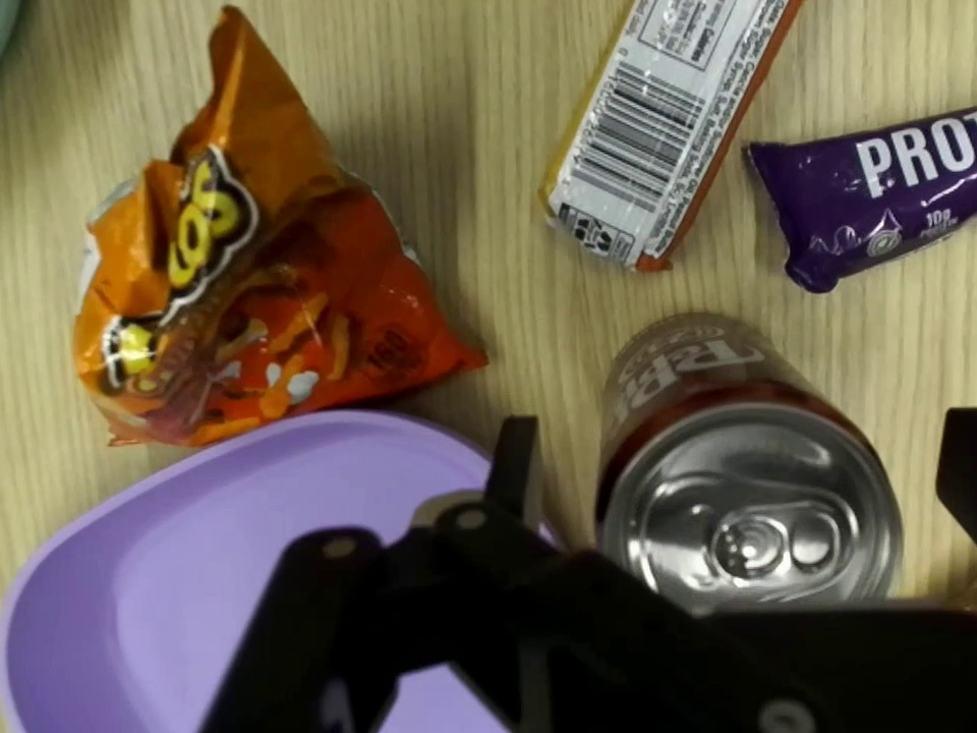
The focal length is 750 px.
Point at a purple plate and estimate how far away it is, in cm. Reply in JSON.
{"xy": [148, 570], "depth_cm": 25.0}
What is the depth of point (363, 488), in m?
0.242
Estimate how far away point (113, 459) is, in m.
0.245
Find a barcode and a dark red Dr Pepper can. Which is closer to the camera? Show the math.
Barcode: pixel (645, 133), depth ≈ 19.4 cm
Dark red Dr Pepper can: pixel (697, 378), depth ≈ 16.0 cm
Depths: 16.0 < 19.4
Answer: dark red Dr Pepper can
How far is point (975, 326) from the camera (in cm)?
22.6
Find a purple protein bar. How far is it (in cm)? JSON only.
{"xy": [962, 162], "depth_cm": 19.5}
